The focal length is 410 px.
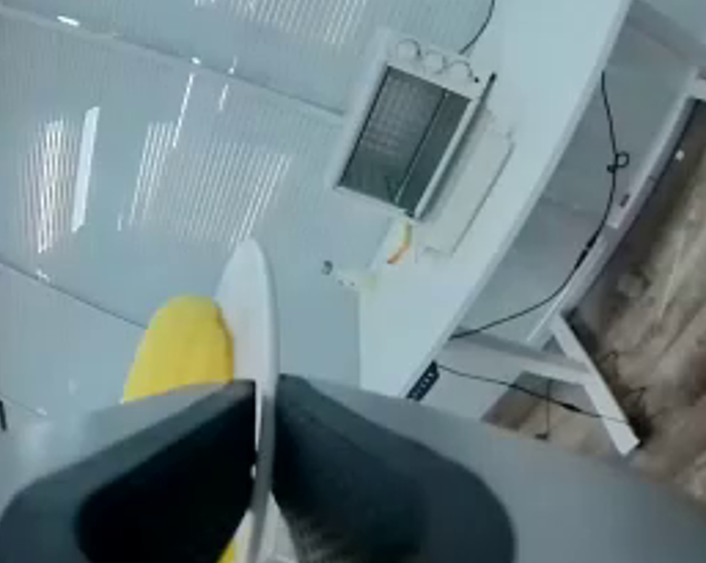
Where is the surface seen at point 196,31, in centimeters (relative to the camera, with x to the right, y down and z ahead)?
(-44.4, -72.5, 100.5)

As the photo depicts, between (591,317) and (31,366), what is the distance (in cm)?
256.3

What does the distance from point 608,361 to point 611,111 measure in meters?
0.79

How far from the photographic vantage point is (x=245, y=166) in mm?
1259

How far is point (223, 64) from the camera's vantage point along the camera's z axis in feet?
3.51

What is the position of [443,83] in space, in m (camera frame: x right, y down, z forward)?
(0.218, -0.429, 0.868)

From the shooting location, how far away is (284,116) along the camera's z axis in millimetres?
1170

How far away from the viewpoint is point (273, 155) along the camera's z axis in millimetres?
1241

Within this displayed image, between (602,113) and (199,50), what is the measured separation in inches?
50.14

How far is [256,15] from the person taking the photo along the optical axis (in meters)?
0.99

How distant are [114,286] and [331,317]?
0.89 m

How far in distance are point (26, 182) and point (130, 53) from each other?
2.368ft

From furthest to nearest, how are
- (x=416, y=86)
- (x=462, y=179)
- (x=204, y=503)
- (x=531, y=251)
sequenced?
(x=531, y=251) > (x=416, y=86) > (x=462, y=179) > (x=204, y=503)

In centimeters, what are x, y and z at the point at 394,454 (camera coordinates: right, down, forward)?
(0.8, 3.1, 7.7)

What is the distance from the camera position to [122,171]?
1.25 metres

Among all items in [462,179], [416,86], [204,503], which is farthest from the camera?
[416,86]

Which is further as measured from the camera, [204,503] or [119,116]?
[119,116]

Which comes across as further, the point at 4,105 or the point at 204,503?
the point at 4,105

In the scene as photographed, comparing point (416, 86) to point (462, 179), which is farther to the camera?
point (416, 86)

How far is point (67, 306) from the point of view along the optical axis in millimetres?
1598

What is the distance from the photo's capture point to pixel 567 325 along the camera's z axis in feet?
5.01

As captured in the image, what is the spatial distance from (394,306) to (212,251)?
28.02 inches

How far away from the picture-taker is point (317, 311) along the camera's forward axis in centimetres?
159.7
